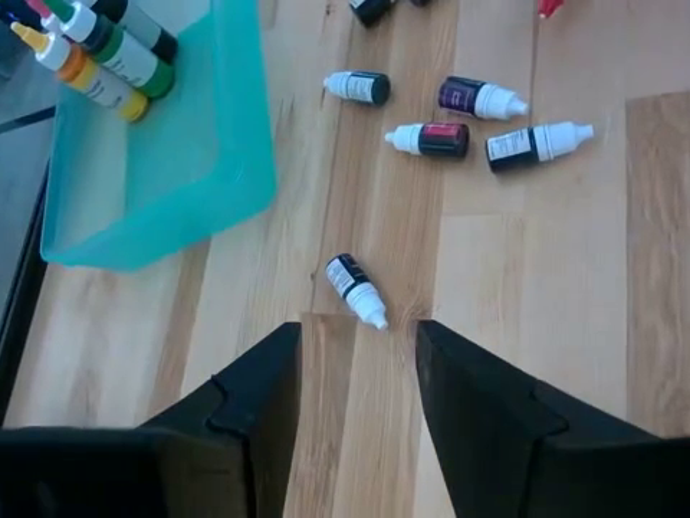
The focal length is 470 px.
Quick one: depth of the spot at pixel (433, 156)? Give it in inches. 11
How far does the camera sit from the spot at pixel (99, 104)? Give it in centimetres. 44
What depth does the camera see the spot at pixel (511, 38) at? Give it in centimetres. 27
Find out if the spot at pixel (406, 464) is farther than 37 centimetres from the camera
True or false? False.
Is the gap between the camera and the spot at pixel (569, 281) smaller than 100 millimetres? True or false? False.
